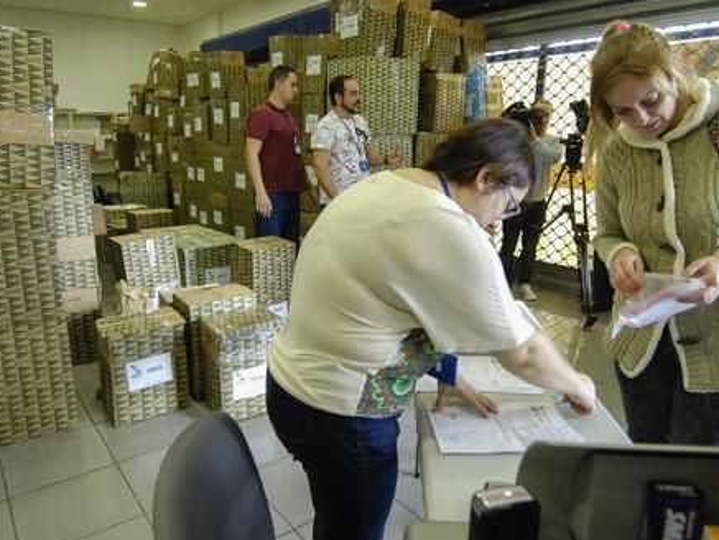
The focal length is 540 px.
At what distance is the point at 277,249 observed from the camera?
3115 millimetres

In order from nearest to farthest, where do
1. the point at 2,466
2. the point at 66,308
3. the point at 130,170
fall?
the point at 2,466, the point at 66,308, the point at 130,170

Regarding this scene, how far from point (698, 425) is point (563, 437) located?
0.33 m

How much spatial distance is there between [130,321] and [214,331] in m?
0.40

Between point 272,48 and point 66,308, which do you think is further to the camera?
point 272,48

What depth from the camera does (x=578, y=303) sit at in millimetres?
4138

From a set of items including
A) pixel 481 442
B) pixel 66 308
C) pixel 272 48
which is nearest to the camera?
pixel 481 442

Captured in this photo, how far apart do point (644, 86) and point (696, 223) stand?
29 cm

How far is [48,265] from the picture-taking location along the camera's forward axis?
83.6 inches

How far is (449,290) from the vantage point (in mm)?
880

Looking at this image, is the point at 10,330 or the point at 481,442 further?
the point at 10,330

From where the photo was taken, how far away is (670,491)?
0.54 metres

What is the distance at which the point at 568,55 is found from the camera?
3.94m

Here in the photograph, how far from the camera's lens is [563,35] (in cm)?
378

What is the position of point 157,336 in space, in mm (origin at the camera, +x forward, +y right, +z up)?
(2352, -889, -289)

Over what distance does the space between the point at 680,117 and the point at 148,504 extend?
196 cm

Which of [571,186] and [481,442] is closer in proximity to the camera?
[481,442]

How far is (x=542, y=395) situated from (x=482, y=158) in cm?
58

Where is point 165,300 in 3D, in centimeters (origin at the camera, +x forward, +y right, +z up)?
(296, -108, -16)

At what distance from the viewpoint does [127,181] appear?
634cm

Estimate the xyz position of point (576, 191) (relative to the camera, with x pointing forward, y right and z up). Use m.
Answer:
(4.39, 1.77, 0.64)

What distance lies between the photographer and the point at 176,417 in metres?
2.45

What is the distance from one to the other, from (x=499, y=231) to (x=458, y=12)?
1794mm
